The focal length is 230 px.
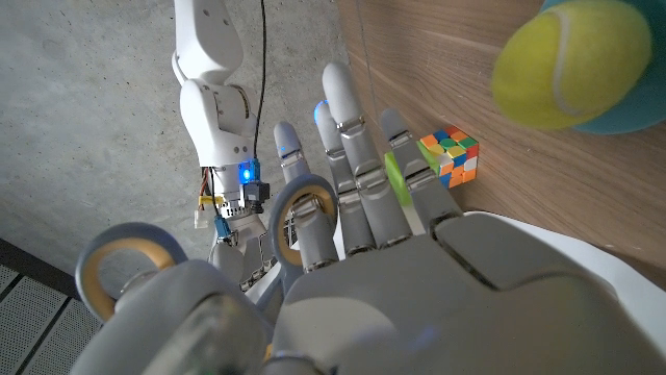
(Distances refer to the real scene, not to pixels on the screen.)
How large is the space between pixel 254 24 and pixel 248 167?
0.617 metres

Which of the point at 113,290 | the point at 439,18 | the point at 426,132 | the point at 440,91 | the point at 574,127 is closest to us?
the point at 574,127

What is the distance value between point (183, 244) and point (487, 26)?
133.4 centimetres

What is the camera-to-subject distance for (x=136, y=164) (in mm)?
885

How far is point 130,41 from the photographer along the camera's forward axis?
680 millimetres

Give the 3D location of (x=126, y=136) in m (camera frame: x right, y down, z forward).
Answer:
(-0.718, -0.184, 0.824)

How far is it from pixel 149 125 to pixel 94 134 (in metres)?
0.181

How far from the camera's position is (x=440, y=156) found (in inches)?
12.13

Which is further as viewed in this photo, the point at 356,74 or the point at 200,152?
the point at 356,74

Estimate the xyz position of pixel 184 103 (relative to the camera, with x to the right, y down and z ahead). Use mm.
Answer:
(-178, -102, 287)

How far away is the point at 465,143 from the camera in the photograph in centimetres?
30.6

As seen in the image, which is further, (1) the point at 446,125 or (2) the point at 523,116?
(1) the point at 446,125

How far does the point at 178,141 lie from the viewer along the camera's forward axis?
869mm

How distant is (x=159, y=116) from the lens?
809 mm

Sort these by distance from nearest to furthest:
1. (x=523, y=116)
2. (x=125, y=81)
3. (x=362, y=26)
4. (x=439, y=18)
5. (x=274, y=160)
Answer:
(x=523, y=116)
(x=439, y=18)
(x=362, y=26)
(x=125, y=81)
(x=274, y=160)

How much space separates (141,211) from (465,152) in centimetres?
122.4

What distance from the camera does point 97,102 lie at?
0.750m

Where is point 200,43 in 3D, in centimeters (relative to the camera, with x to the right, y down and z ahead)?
(-14.6, -15.7, 26.4)

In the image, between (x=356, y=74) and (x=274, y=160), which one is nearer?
(x=356, y=74)

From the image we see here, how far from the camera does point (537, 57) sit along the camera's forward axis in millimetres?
129

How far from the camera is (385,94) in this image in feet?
1.891

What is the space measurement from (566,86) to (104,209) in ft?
4.463

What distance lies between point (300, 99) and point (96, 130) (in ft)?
2.315
